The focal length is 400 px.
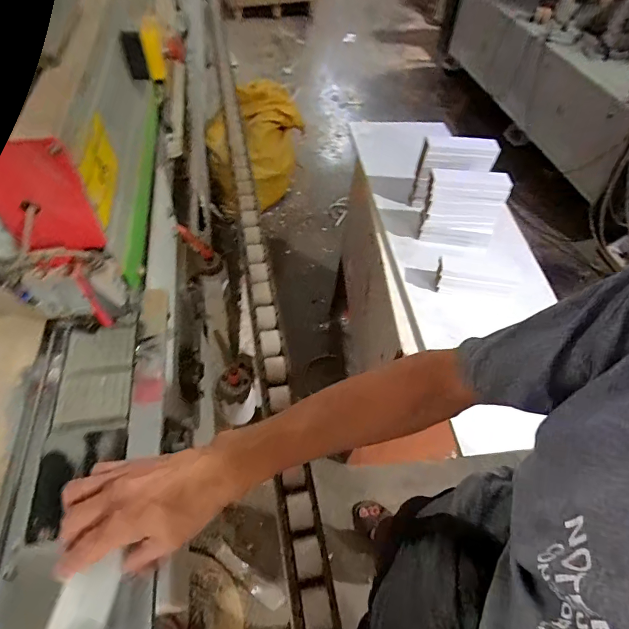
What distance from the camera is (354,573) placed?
1.14 meters

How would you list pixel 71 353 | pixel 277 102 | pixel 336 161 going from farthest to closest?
pixel 336 161
pixel 277 102
pixel 71 353

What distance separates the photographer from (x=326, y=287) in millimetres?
1889

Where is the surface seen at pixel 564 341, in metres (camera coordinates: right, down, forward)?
(0.174, 0.019, 0.277)

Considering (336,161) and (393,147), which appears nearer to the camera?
(393,147)

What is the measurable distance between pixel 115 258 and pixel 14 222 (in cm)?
9.5

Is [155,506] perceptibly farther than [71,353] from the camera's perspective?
No

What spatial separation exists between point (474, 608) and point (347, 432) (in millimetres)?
181

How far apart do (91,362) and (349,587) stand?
40.26 inches

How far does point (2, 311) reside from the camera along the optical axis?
49.3 cm

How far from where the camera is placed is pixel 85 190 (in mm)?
378

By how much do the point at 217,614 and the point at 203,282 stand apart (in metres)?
0.90

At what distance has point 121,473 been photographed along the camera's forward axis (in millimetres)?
334

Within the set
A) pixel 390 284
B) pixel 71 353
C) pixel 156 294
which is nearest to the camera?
pixel 71 353

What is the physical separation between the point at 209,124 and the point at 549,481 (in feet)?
6.40

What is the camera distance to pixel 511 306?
2.453 feet

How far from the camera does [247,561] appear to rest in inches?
45.27

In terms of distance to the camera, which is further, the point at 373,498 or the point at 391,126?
the point at 373,498

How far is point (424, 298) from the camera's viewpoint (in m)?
0.76

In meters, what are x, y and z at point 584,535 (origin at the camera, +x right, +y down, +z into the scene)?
(0.153, 0.125, 0.226)

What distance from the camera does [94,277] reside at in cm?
42.3

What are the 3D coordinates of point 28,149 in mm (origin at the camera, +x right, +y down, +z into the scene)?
(-237, -137, 331)

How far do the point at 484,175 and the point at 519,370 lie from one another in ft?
1.97
